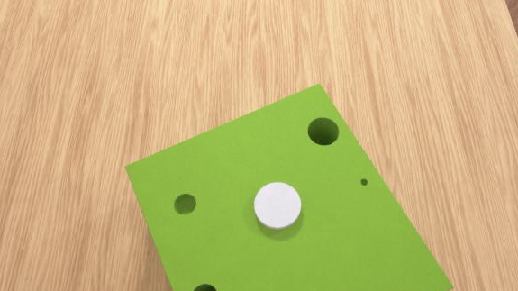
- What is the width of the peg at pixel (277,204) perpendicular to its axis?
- 4 cm.
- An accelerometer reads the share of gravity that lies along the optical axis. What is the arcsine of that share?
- 64°.
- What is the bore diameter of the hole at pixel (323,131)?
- 3 cm.
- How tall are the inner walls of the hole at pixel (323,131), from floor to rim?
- 5 cm.
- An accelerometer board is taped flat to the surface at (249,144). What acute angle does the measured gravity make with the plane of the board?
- 90°.
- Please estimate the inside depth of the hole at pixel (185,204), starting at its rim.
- 1 cm.
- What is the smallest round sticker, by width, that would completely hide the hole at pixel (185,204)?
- 2 cm.
